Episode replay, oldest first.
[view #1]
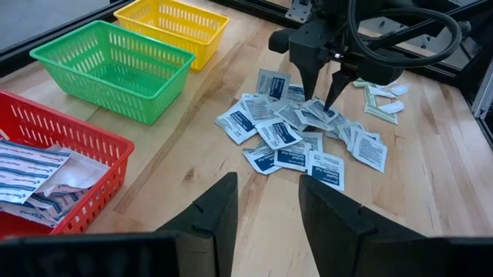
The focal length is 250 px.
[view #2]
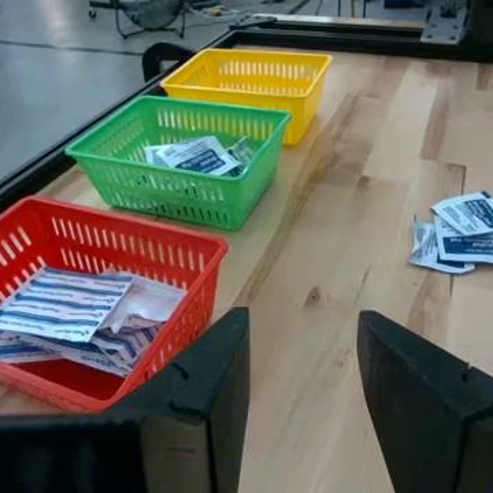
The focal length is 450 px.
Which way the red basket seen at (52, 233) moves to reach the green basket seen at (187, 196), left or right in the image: right.
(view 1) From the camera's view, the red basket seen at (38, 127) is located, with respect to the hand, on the left.
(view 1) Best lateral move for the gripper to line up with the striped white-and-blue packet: left.
